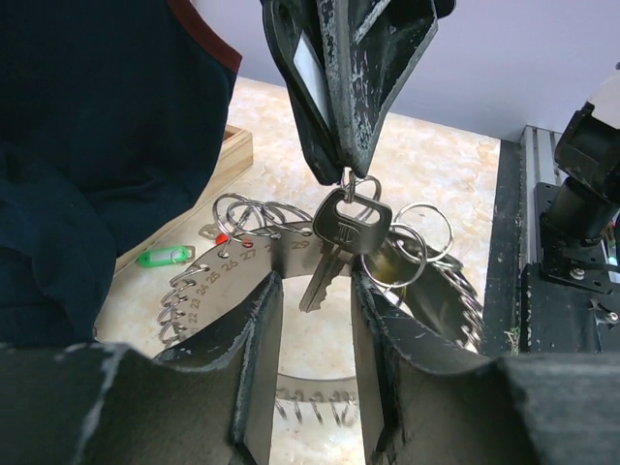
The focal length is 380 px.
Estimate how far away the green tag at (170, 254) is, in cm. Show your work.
Actual span ≈ 5.7 cm
Opposite edges: (136, 259), (194, 252)
Span in the image = sqrt((194 - 136)^2 + (259 - 252)^2) = 58 px
Distance = focal length * actual span / span in the image = 380 * 5.7 / 58 = 37.3 cm
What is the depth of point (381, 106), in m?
0.115
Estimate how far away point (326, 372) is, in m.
0.311
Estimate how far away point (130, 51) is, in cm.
28.0
